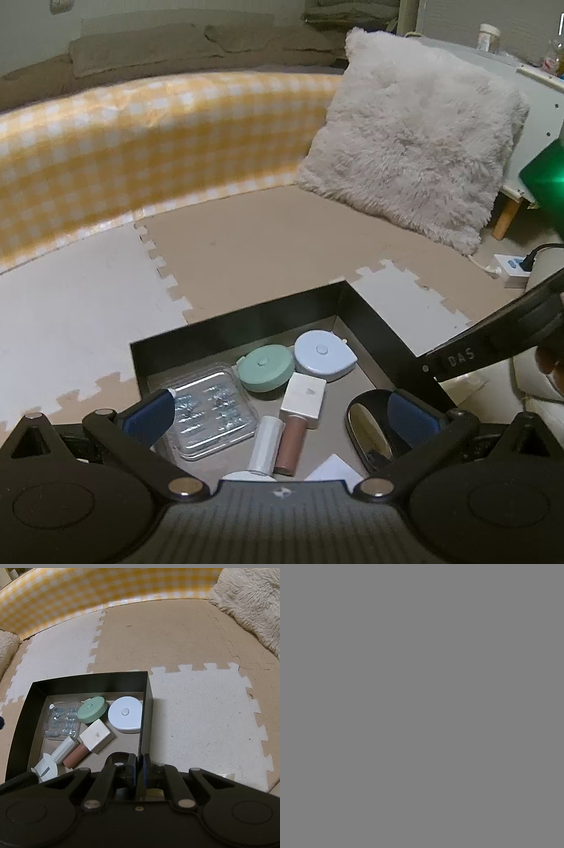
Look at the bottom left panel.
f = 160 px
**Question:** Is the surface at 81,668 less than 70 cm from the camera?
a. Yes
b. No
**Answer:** a. Yes

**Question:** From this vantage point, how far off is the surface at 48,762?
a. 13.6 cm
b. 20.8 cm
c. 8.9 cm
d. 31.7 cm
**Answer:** b. 20.8 cm

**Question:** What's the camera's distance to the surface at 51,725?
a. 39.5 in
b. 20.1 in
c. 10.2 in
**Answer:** c. 10.2 in

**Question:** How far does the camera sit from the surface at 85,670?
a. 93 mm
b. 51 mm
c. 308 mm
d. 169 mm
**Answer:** c. 308 mm

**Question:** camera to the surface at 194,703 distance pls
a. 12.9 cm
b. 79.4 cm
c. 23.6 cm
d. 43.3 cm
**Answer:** c. 23.6 cm

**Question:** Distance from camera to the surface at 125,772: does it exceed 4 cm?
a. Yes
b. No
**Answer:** a. Yes

